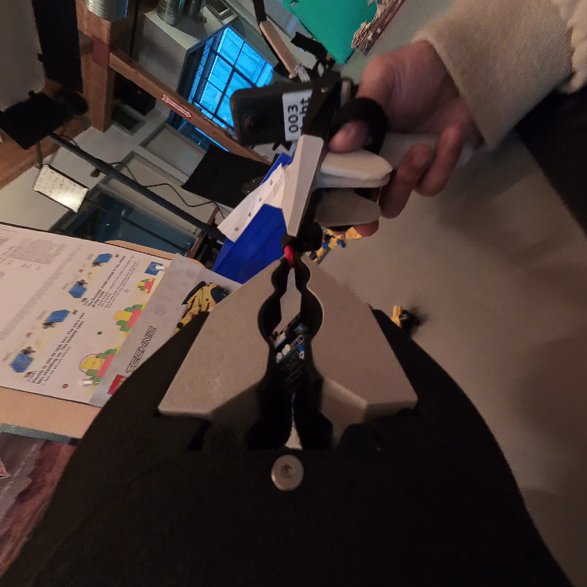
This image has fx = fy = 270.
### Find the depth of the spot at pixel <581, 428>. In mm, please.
120

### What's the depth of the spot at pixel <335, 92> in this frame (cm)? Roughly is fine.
17

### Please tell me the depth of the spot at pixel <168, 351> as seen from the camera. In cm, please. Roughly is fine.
8

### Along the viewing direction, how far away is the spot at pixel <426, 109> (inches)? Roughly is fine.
7

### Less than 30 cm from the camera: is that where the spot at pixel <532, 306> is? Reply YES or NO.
YES

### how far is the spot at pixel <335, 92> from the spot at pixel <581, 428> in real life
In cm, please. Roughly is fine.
22

